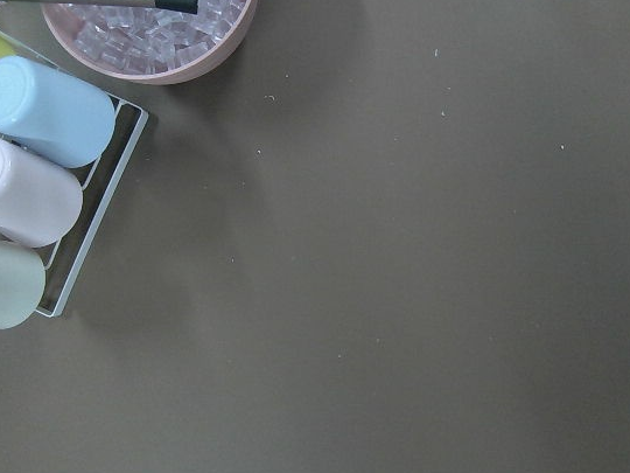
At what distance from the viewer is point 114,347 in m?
0.541

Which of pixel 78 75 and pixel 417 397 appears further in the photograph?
pixel 78 75

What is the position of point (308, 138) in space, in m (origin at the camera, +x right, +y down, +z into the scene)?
(-0.006, -0.096, 0.530)

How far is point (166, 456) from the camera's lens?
52.9 cm

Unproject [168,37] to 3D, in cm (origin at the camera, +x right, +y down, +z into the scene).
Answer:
(-13.5, -18.3, 49.7)

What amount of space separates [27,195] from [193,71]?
0.566 feet

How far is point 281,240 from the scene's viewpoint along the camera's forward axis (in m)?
0.528

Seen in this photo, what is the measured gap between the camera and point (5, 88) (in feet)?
1.290

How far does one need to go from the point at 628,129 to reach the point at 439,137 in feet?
0.560

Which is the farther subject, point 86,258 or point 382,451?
point 86,258

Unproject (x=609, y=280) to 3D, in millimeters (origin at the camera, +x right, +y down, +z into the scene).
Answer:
(267, 40, 494)

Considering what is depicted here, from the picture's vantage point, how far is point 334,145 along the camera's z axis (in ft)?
1.730

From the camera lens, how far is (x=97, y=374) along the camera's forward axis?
0.541 metres

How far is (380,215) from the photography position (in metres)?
0.519

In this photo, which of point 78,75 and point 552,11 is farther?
point 78,75

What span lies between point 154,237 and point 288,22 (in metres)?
0.253

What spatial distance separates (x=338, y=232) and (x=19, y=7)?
41.6cm

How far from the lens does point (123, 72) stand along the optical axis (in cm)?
49.0

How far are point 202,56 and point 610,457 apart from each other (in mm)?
502

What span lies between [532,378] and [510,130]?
0.230 meters

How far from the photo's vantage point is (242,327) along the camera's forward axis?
52.8 centimetres
